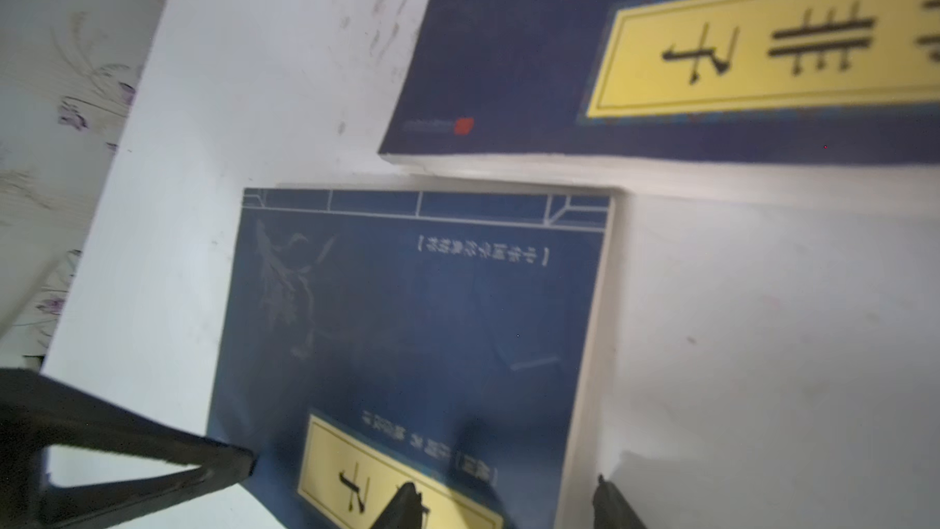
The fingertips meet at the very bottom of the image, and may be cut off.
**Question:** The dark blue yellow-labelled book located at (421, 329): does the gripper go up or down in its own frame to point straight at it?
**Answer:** up

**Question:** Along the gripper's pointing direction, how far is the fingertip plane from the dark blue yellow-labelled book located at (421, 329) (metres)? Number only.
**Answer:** 0.041

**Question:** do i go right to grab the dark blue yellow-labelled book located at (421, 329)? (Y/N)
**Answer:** N

